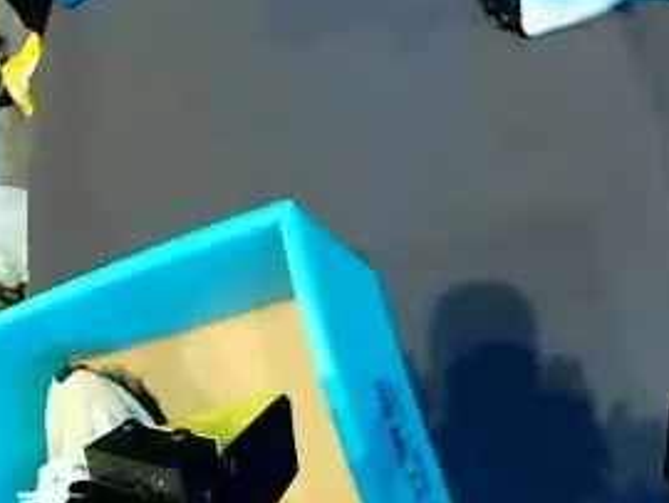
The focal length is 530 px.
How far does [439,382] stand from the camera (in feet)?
1.06

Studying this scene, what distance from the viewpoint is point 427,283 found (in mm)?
341

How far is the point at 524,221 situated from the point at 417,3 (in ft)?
0.67

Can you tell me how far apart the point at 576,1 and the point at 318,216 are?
252mm

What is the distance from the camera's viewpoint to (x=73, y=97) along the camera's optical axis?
493 millimetres

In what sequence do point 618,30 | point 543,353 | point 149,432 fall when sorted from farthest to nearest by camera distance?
point 618,30
point 543,353
point 149,432

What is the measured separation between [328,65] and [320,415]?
0.860ft

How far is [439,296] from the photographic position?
33.6 centimetres

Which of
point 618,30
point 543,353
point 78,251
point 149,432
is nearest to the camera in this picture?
point 149,432

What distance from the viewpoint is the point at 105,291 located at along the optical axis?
256mm

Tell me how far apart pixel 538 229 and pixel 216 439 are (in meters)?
0.29

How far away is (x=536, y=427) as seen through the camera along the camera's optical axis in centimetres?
30.0

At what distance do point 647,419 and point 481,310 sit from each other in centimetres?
13.2

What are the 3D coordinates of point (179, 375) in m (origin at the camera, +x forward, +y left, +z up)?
(0.376, 0.120, -0.092)

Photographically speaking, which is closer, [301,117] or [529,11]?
[529,11]

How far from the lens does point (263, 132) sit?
40.5cm

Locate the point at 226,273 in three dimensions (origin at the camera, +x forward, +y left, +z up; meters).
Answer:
(0.276, 0.058, -0.012)

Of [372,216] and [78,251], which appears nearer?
[372,216]

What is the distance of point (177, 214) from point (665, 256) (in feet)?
1.20

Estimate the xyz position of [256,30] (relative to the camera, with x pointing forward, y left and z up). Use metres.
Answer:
(0.435, 0.078, 0.190)

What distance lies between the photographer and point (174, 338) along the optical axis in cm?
38.3

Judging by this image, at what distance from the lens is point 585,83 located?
33.6cm

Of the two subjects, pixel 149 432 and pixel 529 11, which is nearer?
pixel 149 432
